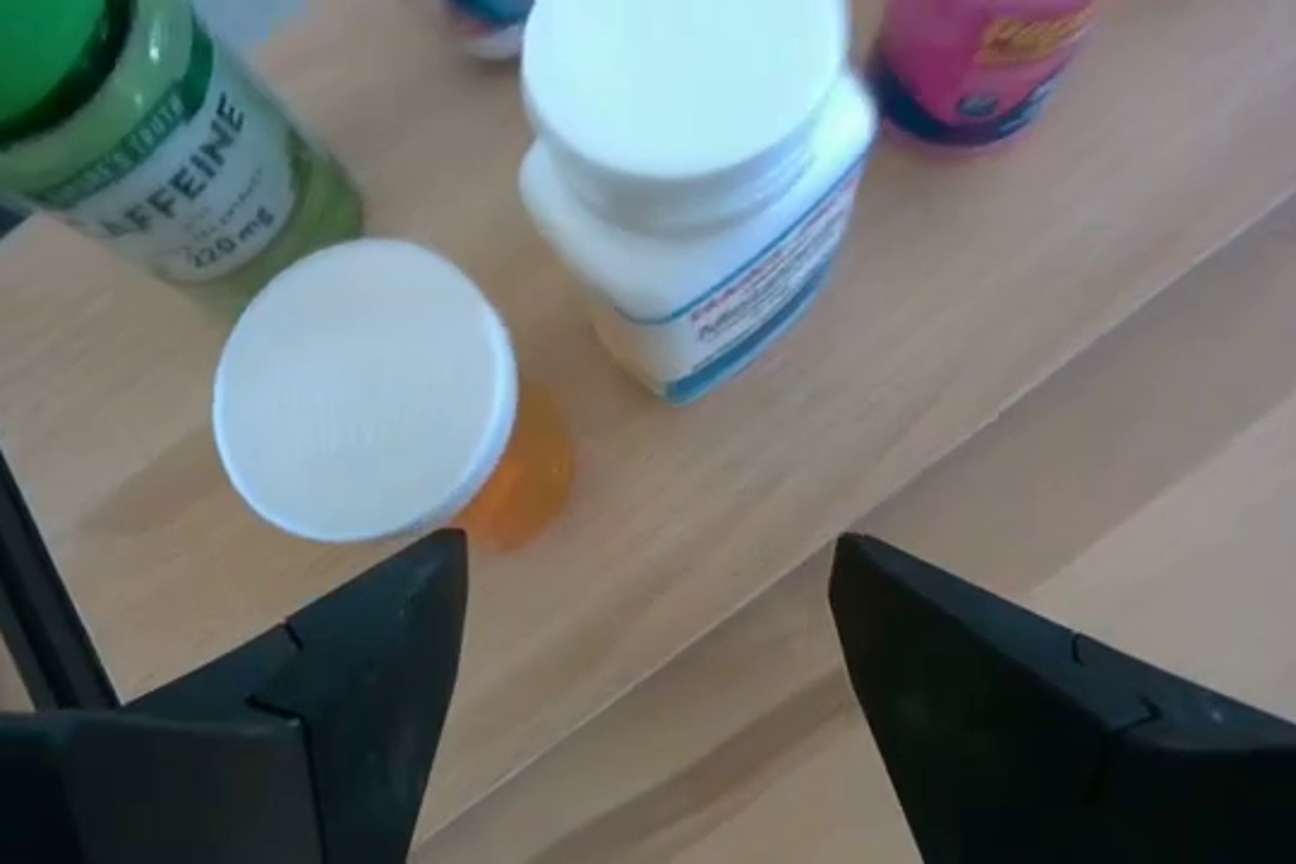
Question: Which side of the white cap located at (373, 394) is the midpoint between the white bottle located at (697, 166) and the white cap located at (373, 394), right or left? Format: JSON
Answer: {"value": "right"}

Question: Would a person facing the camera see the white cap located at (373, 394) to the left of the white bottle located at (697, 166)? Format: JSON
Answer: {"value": "no"}

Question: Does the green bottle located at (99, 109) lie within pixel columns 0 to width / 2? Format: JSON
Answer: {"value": "yes"}

